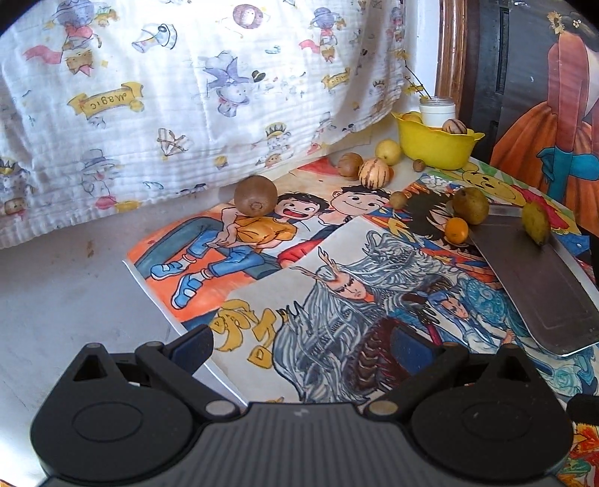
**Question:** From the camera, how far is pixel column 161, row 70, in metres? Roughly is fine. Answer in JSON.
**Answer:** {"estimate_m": 0.19}

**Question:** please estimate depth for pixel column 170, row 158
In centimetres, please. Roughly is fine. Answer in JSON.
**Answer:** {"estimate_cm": 24}

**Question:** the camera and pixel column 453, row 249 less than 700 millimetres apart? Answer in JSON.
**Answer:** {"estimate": true}

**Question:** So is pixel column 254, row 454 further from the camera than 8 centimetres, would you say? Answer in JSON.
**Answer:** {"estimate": false}

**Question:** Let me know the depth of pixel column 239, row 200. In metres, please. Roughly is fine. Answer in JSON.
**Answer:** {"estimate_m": 0.33}

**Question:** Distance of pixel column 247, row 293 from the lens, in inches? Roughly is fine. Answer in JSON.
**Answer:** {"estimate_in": 9}

